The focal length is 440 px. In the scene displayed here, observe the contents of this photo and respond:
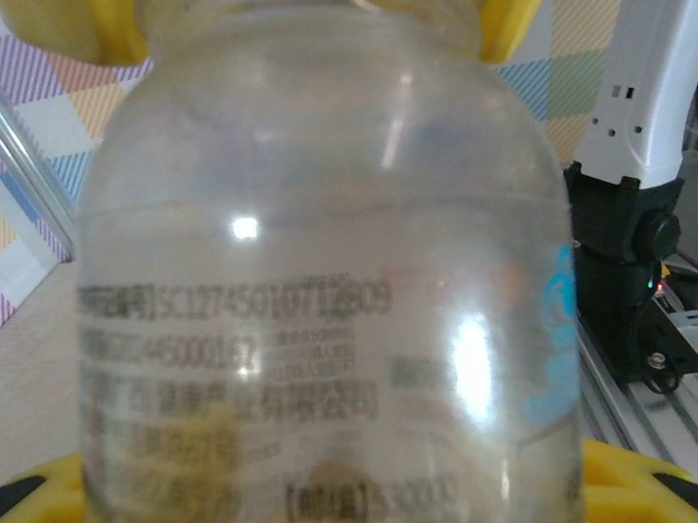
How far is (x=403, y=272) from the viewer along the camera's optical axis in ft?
0.144

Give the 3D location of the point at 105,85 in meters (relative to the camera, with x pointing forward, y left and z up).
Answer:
(0.645, 0.365, 0.264)

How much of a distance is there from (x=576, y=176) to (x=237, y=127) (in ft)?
1.273

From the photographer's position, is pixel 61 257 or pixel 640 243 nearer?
pixel 640 243

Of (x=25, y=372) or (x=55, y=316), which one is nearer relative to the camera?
(x=25, y=372)

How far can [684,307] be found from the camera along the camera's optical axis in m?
0.428

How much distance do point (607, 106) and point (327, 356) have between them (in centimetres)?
37.6

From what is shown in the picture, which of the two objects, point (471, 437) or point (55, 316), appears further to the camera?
point (55, 316)

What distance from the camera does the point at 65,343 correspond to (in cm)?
56.3

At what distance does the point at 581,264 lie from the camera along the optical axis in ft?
1.313

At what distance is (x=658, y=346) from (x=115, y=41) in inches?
17.63

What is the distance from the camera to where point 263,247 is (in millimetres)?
44

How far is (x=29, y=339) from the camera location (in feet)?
1.922

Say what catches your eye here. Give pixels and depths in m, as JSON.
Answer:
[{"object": "bottle", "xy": [327, 331], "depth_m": 0.042}]

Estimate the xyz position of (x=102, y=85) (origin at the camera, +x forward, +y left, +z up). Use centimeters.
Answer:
(64.5, 36.8, 26.4)

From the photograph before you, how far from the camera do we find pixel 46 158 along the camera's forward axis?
0.711 m

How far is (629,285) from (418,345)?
41.8 centimetres

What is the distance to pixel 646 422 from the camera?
0.339m
